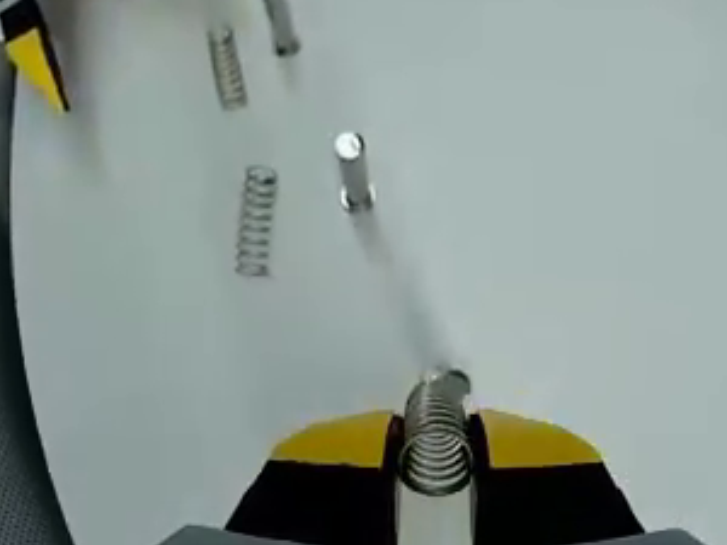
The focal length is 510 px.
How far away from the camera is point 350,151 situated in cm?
19.2

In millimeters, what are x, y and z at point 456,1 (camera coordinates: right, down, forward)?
(55, -165, 278)

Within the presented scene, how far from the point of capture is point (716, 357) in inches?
8.65

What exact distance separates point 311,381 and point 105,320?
11.1cm

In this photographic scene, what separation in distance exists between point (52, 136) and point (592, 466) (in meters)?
0.320

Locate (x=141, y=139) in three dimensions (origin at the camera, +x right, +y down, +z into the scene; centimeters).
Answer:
(-12.6, -7.0, 26.3)

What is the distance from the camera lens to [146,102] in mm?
269

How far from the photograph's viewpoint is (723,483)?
0.203 m

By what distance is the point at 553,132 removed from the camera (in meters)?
0.253

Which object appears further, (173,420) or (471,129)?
(471,129)

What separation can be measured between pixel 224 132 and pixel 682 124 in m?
0.264

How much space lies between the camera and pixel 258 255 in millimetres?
245

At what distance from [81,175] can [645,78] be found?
34.1 cm

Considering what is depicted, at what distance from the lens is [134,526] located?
215 mm

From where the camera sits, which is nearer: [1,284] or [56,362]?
[56,362]

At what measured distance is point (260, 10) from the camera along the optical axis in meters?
0.281

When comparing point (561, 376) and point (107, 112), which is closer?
point (561, 376)

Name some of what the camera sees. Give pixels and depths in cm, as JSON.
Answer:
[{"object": "held spring", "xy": [442, 439], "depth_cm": 11.7}]
